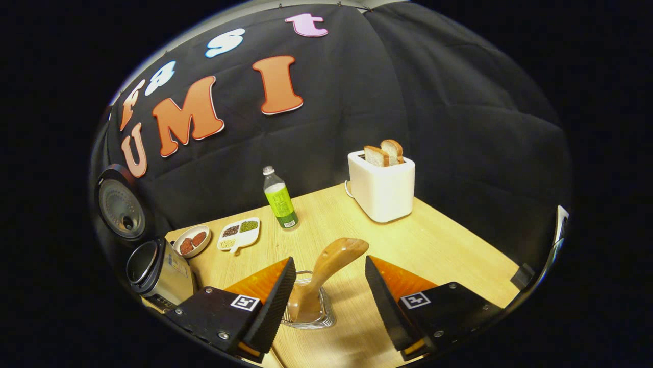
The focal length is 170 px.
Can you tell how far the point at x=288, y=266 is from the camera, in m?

Around 0.123 metres

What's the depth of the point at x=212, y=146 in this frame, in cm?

Around 50.8 centimetres

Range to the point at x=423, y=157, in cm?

Around 65.2 centimetres

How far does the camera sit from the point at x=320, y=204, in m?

Around 0.569 metres

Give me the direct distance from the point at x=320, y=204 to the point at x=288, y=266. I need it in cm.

Around 44.6 centimetres

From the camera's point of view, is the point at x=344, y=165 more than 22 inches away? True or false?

True

